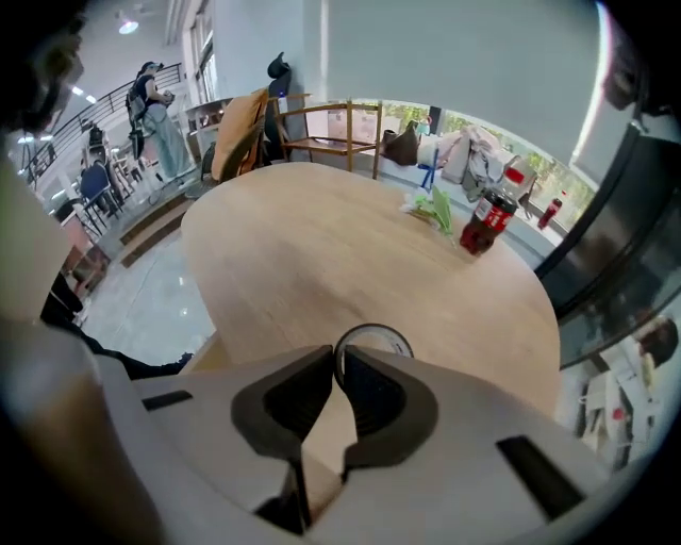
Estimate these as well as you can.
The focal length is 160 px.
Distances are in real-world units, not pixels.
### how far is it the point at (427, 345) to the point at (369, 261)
approx 14.3 centimeters

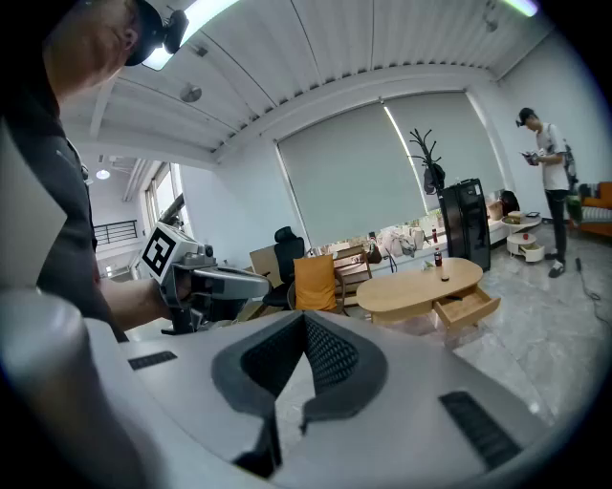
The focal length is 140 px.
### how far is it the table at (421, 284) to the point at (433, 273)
approx 17.9 centimeters

